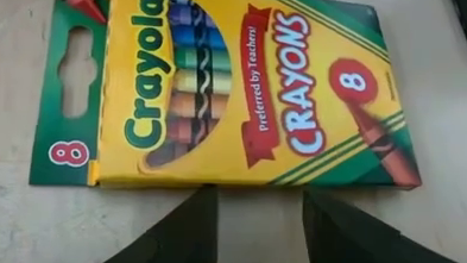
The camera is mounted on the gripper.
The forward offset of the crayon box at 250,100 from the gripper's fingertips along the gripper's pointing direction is 0.013 m.
